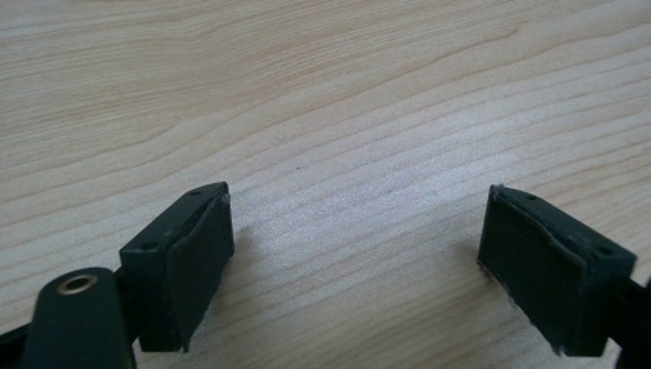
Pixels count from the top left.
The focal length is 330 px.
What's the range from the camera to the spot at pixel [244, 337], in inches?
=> ~3.9 in
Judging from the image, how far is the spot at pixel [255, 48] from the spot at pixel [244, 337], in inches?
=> ~4.7 in
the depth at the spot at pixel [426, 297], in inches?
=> ~4.2 in
